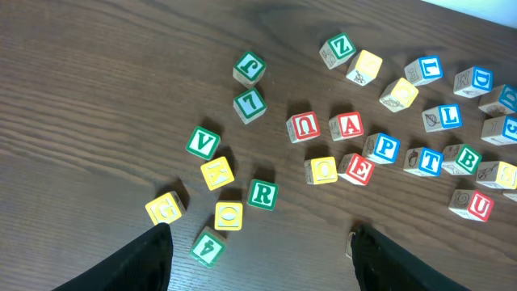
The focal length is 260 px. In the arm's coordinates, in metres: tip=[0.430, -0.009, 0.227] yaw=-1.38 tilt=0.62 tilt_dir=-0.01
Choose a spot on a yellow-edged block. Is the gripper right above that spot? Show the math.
Yellow-edged block: at (166, 209)
Going straight down, the gripper lands at: (234, 202)
Offset right in the image ≈ -0.074 m
Offset up in the image ≈ -0.008 m
Image right, in the arm's axes = (cos(yaw), sin(yaw)) = (cos(-1.38), sin(-1.38)) = (0.190, -0.982)
Image up, in the arm's axes = (-sin(yaw), cos(yaw)) = (0.982, 0.190)
Move = offset right · image right + offset up · image up = -0.074 · (0.190, -0.982) + (-0.008) · (0.982, 0.190) = (-0.022, 0.071) m
Goal = tip + move = (0.430, -0.009) + (-0.022, 0.071) = (0.408, 0.062) m
Length of the move = √((-0.022)² + 0.071²) = 0.074 m
Lined up (within 0.02 m)? 0.074 ≥ 0.02, so no
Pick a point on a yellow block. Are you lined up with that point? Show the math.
Yellow block: at (216, 170)
Going straight down, the gripper lands at: (234, 202)
Offset right in the image ≈ -0.021 m
Offset up in the image ≈ 0.036 m
Image right, in the arm's axes = (cos(yaw), sin(yaw)) = (cos(-1.38), sin(-1.38)) = (0.190, -0.982)
Image up, in the arm's axes = (-sin(yaw), cos(yaw)) = (0.982, 0.190)
Move = offset right · image right + offset up · image up = -0.021 · (0.190, -0.982) + 0.036 · (0.982, 0.190) = (0.031, 0.027) m
Goal = tip + move = (0.430, -0.009) + (0.031, 0.027) = (0.461, 0.018) m
Length of the move = √(0.031² + 0.027²) = 0.041 m
Lined up (within 0.02 m)? 0.041 ≥ 0.02, so no
